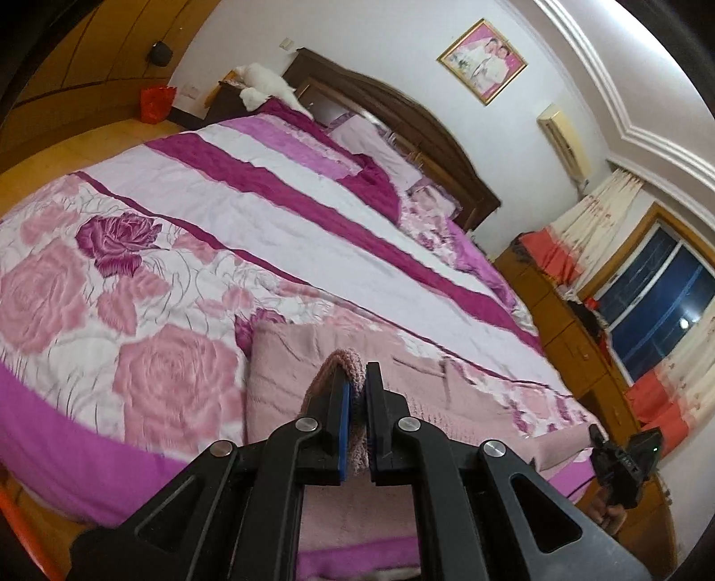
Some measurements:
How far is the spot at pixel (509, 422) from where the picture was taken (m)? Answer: 0.459 metres
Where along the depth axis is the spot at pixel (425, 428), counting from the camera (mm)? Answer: 76 millimetres
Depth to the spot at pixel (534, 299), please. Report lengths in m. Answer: 1.978 metres
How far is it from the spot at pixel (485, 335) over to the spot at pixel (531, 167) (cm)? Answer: 218.1 centimetres
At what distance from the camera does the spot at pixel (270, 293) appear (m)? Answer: 0.318 metres
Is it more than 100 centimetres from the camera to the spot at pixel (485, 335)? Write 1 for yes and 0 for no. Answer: 0
